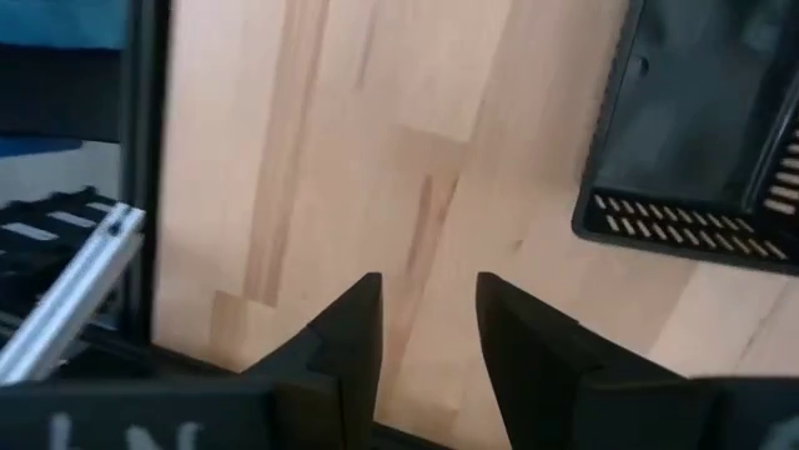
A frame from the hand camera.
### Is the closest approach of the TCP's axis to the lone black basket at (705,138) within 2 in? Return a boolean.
False

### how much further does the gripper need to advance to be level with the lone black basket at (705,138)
4.4 in

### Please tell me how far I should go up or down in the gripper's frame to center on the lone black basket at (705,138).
Up 1.0 in

